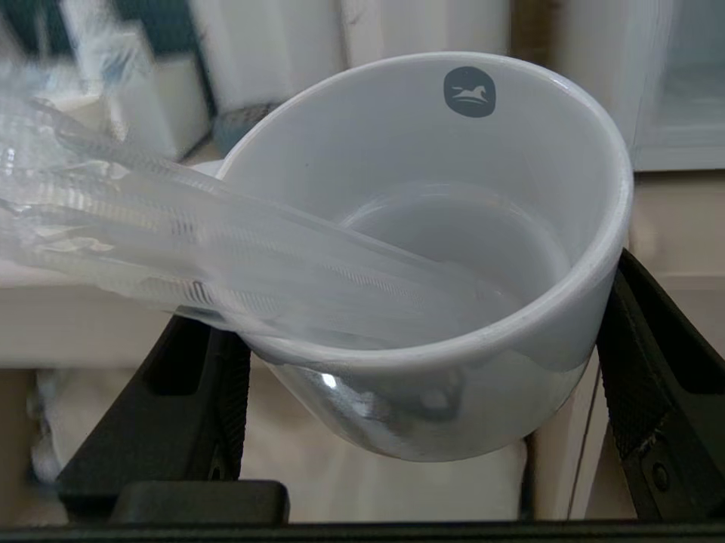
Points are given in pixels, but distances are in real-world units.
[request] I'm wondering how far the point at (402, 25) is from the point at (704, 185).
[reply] 35.1 cm
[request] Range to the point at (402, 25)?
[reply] 54.8 cm
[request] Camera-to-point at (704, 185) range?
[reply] 41.3 cm
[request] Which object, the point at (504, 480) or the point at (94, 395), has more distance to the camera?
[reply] The point at (94, 395)
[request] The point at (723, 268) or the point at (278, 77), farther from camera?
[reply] The point at (278, 77)
